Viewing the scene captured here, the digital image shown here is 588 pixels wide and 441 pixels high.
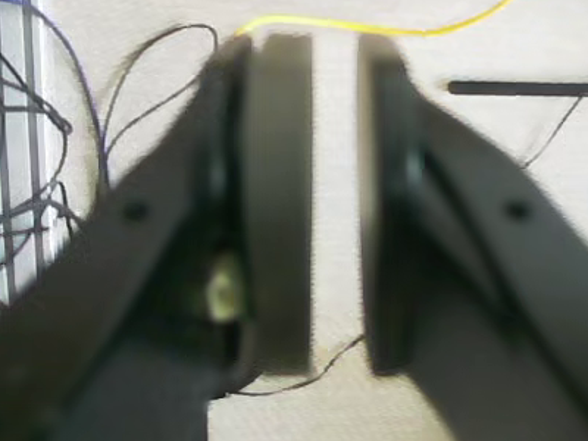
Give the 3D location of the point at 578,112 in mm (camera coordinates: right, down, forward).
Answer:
(336, -128, 929)

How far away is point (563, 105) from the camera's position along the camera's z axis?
3.030ft

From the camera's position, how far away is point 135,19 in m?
0.83

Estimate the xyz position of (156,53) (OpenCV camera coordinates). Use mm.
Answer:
(-145, -178, 846)

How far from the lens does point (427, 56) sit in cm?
88.4

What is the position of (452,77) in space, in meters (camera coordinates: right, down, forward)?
(0.180, -0.164, 0.896)

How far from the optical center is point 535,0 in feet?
2.89

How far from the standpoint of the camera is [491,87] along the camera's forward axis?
2.956 feet

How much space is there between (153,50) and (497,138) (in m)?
0.40

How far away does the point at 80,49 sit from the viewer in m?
0.83

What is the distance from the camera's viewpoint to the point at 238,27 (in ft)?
2.78

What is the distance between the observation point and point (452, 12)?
2.864 ft

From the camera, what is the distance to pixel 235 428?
100.2 centimetres
